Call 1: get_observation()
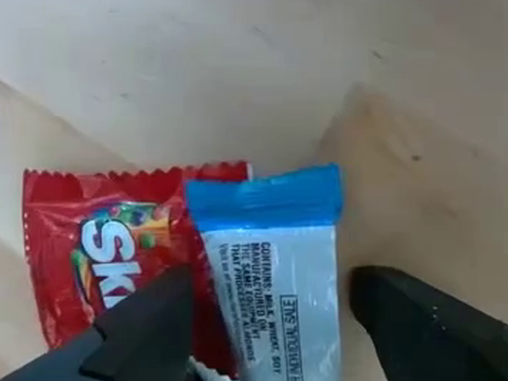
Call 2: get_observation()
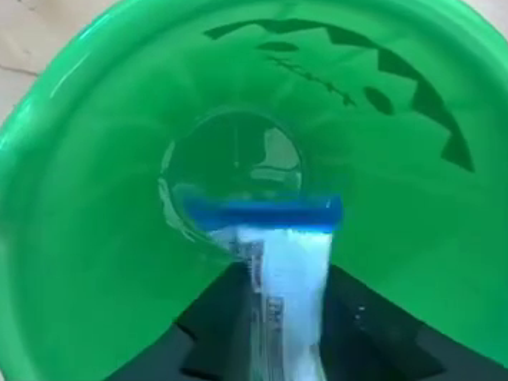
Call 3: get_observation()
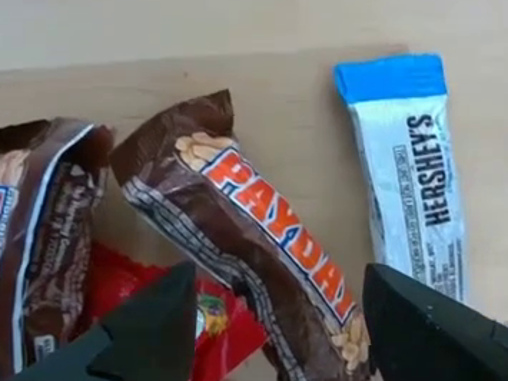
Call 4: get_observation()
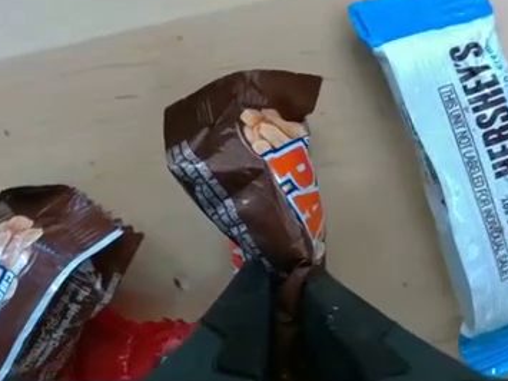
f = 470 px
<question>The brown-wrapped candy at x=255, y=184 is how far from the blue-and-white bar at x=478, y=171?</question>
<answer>5.0 cm.</answer>
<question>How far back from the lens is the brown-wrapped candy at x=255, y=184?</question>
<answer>9.4 cm.</answer>
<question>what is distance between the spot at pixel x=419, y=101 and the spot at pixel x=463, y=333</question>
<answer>5.6 cm.</answer>
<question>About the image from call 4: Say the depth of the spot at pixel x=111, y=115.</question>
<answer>12.0 cm.</answer>
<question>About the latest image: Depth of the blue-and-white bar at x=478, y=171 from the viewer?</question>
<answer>10.3 cm.</answer>
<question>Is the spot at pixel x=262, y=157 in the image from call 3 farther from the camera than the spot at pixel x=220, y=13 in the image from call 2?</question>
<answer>Yep.</answer>
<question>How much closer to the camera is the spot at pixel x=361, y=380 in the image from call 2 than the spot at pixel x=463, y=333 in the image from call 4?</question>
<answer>3.7 cm.</answer>
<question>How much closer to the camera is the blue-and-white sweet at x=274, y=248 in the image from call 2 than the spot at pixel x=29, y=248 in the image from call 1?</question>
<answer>3.2 cm.</answer>
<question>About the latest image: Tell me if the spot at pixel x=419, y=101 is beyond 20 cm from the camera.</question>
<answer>Nope.</answer>
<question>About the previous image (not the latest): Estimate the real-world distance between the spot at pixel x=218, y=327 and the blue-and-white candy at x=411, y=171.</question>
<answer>6.8 cm.</answer>
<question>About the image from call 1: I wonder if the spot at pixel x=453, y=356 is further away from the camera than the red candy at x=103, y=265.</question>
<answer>Nope.</answer>
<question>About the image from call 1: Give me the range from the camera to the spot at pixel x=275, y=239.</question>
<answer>9.6 cm.</answer>
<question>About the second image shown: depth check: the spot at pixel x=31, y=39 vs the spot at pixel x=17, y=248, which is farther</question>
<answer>The spot at pixel x=31, y=39.</answer>
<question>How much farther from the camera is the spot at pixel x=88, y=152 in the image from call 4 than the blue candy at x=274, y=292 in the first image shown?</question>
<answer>2.3 cm.</answer>
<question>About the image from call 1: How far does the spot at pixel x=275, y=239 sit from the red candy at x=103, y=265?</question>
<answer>4.9 cm.</answer>
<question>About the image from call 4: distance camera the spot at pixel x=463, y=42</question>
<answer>10.6 cm.</answer>
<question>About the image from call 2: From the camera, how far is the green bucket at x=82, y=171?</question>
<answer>13.4 cm.</answer>
